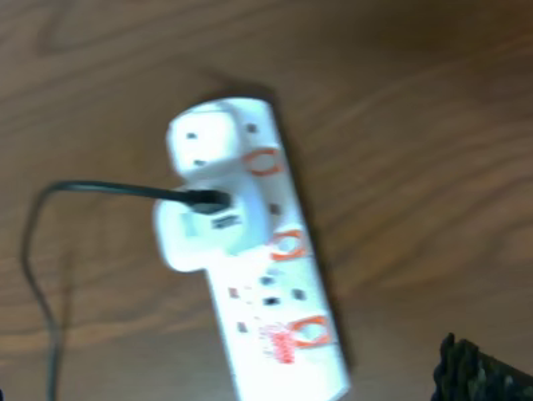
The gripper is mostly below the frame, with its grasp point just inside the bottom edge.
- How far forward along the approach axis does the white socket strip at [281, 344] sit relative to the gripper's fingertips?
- 14.3 cm
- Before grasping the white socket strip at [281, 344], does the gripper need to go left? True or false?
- false
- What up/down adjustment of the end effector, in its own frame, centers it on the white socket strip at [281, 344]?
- 9.7 cm down
